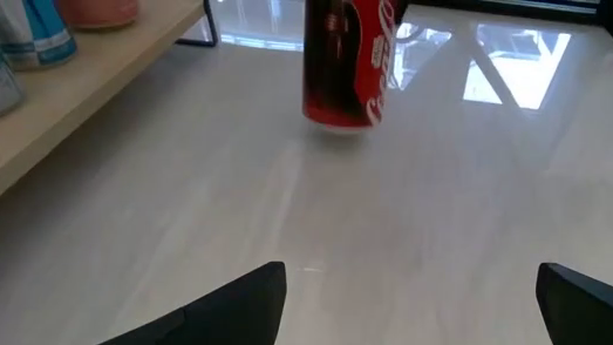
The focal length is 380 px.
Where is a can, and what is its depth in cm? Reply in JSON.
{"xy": [349, 25], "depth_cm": 24.5}
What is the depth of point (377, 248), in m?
0.241
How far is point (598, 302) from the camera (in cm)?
7.8
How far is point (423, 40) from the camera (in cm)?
46.9
